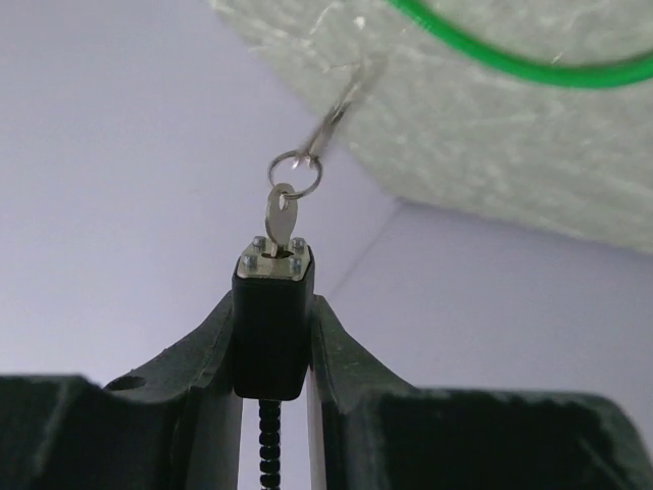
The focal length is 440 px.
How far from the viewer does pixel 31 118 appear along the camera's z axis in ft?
1.756

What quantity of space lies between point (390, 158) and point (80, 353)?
548 millimetres

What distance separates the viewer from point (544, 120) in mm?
382

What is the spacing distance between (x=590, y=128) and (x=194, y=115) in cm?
49.4

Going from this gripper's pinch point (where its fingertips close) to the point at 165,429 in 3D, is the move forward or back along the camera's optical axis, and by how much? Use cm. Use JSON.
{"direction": "back", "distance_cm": 10.1}

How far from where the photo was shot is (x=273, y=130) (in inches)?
27.25

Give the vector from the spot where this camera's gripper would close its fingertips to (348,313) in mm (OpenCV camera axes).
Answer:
(52, 100, 612)

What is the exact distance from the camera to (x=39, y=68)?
0.527 meters

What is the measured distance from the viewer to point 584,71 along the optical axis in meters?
0.310

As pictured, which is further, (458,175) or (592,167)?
(458,175)

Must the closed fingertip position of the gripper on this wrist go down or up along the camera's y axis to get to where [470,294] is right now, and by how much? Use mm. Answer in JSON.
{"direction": "down", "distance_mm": 49}

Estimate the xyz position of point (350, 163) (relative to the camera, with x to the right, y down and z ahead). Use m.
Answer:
(0.040, -0.141, 0.770)

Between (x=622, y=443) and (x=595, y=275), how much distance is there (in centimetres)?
55.0

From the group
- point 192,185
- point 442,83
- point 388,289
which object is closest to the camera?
point 442,83

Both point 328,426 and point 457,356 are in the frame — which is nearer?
point 328,426

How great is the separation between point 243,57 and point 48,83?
26.3 centimetres

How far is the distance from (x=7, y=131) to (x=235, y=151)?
298 millimetres

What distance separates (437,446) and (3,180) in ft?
2.183

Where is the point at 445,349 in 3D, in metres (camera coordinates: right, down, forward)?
(0.155, 0.137, 0.587)

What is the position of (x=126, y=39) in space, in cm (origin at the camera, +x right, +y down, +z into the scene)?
(-26.5, -27.1, 56.3)

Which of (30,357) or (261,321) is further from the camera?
(30,357)

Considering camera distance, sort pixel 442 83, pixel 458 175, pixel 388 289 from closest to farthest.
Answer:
1. pixel 442 83
2. pixel 458 175
3. pixel 388 289

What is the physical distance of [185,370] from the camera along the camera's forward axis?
0.079m

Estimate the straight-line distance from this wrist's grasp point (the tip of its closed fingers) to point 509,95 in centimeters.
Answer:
32.3

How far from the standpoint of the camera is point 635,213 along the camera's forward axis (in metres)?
0.414

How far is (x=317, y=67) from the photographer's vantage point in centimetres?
55.2

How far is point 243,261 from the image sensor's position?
4.11 inches
